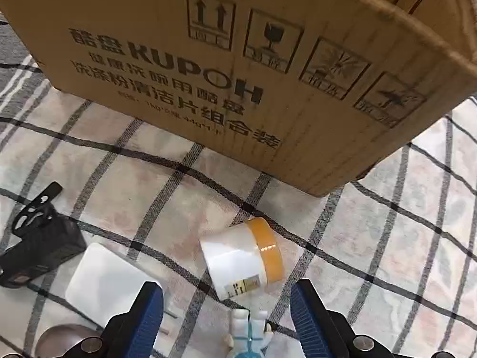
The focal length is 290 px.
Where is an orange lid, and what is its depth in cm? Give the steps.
Pixel: (264, 237)
Endpoints: (256, 217), (279, 280)
Size in the image = √((279 - 256)² + (280 - 217)²) = 67 px
Actual size ≈ 3.8 cm
Distance = focal length · actual size / size in the image = 290 · 3.8 / 67 = 16.4 cm
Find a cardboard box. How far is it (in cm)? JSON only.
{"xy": [293, 28], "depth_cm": 6.8}
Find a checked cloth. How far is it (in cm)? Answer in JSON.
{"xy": [436, 252], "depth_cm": 19.7}
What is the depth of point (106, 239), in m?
0.188
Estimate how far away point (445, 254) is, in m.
0.197
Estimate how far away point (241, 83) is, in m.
0.106
